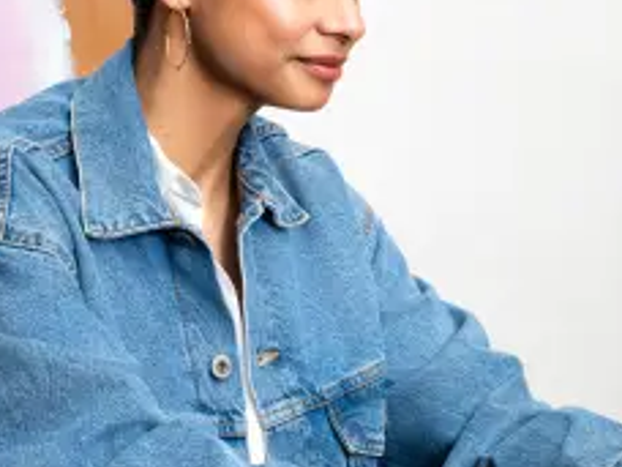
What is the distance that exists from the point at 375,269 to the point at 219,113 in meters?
0.25

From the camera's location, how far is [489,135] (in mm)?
3428

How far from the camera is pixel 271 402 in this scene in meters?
2.10

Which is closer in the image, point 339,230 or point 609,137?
point 339,230

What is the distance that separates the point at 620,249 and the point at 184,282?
5.21 ft

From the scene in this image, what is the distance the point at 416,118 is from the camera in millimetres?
3383

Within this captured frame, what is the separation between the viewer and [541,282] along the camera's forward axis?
3495mm

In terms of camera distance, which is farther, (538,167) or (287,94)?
(538,167)

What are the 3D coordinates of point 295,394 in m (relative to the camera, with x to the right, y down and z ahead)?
(-0.01, 0.15, 2.12)

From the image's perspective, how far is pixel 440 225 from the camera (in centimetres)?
342

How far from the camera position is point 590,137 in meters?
3.49

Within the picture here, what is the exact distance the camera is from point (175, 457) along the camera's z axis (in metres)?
1.77

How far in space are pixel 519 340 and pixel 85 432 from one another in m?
1.79

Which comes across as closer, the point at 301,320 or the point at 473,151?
the point at 301,320

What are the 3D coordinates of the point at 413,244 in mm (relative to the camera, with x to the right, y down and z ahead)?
(153, 16, 3403)

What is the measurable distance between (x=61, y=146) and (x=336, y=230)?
33 centimetres

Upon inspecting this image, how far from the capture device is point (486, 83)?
134 inches

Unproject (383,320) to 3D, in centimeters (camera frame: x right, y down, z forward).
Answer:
(7, 9, 225)

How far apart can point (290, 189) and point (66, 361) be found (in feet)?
1.61

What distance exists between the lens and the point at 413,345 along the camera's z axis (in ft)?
7.36

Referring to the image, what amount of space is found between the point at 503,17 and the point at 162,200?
4.81 ft
